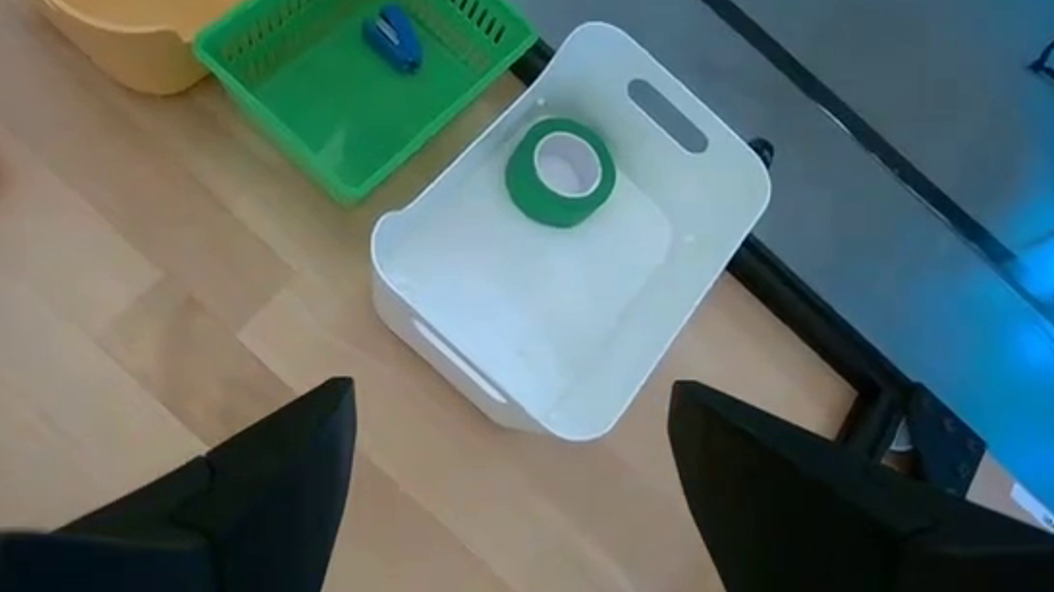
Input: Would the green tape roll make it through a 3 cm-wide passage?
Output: No
